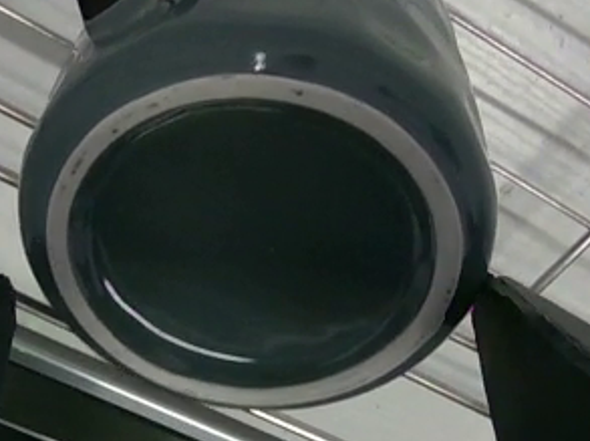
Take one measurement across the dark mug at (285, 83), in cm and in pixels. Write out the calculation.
Actual size ≈ 6.6 cm
Opposite edges: (62, 72), (469, 93)
Size in pixels = √((469 − 62)² + (93 − 72)²) = 408 px
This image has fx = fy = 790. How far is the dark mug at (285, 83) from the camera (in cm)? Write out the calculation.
Distance = focal length × actual size / size in pixels = 790 × 6.6 / 408 = 12.8 cm
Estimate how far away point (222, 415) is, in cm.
32.6
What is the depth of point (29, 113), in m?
0.248
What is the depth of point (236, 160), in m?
0.123
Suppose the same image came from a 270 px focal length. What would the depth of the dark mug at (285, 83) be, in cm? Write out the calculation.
Distance = focal length × actual size / size in pixels = 270 × 6.6 / 408 = 4.4 cm
